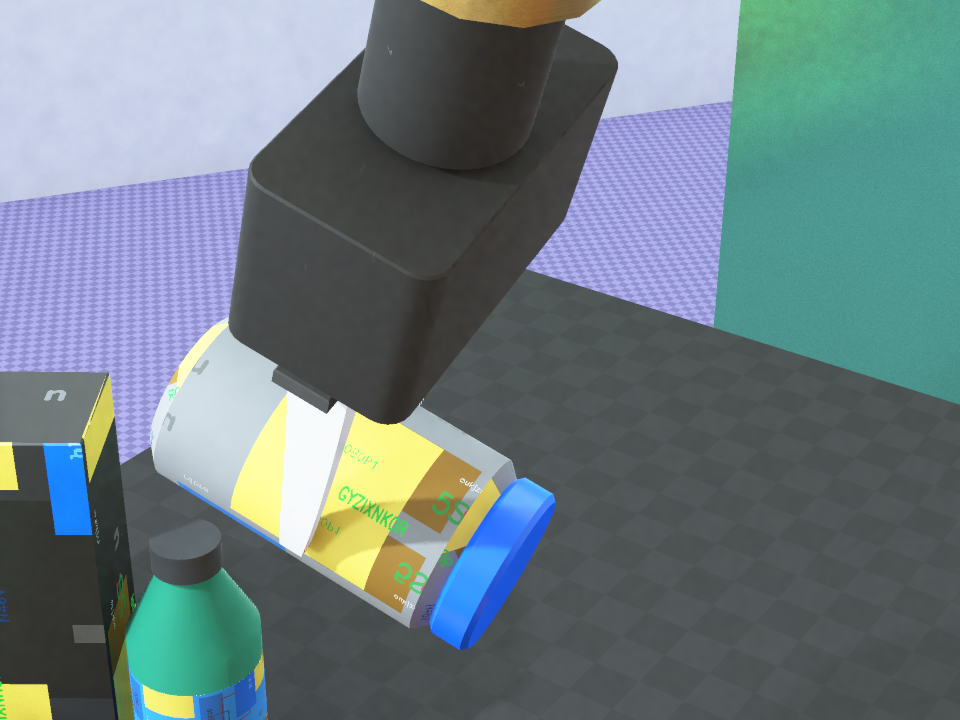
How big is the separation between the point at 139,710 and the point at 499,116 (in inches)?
16.21

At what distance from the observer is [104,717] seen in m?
0.753

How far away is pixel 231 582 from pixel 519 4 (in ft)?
1.349

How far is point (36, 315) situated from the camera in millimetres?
2924

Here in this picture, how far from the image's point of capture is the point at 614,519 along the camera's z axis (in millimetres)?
1002

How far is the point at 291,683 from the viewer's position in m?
0.873

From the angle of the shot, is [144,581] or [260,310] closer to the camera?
[260,310]

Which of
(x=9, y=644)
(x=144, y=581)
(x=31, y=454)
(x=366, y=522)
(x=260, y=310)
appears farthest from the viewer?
(x=144, y=581)

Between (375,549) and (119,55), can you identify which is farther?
(119,55)

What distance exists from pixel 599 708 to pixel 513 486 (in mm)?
320

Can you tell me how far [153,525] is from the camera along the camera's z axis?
0.993 metres

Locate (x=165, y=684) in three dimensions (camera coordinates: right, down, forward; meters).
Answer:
(-0.132, 0.136, 0.728)

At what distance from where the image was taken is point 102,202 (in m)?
3.332

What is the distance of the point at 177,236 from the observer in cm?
320.1

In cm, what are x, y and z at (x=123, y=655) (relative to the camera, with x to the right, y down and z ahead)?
(-15.8, 13.1, 77.0)

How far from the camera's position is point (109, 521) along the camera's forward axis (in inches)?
29.07

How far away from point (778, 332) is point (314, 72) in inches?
70.50

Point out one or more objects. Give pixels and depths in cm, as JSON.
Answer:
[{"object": "bottle", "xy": [194, 633], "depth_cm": 72.2}]
